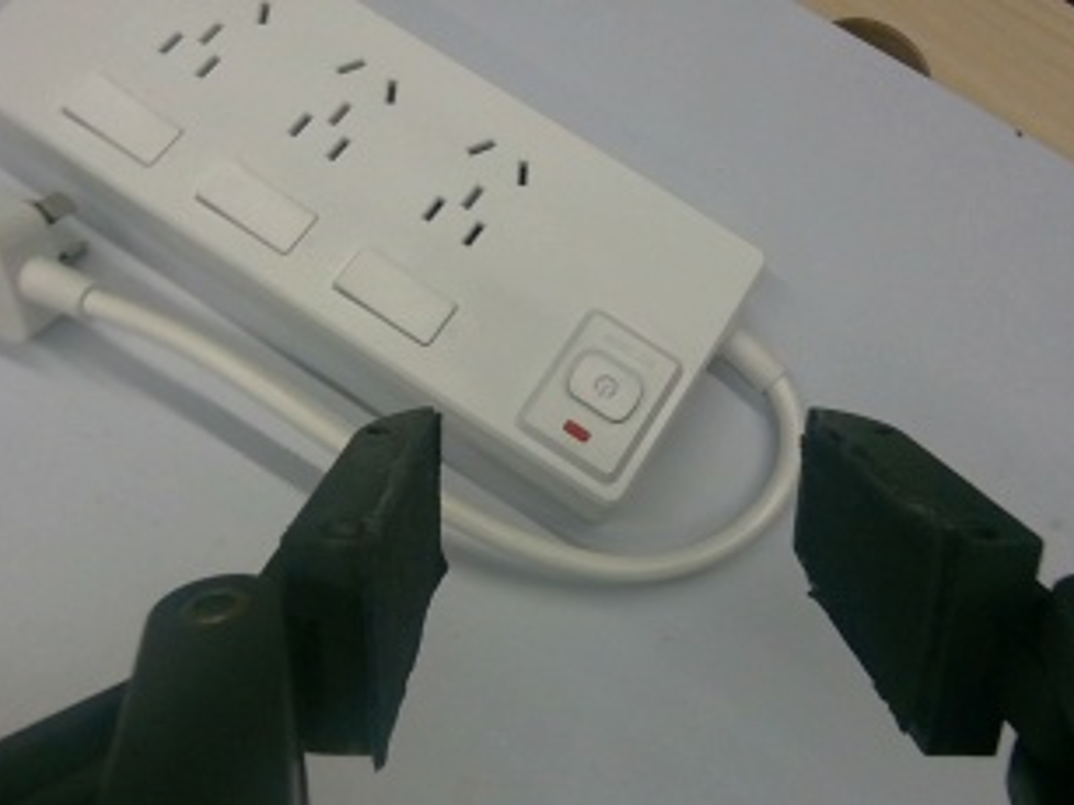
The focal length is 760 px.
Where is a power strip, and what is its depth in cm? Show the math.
Position in the image: (337, 211)
Edges: (260, 326), (430, 49)
Size in the image = √((430 − 260)² + (326 − 49)²) = 325 px
Actual size ≈ 9.2 cm
Distance = focal length × actual size / size in the image = 760 × 9.2 / 325 = 21.5 cm
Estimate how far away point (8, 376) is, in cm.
20.4
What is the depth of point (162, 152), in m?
0.198
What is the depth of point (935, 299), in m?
0.237
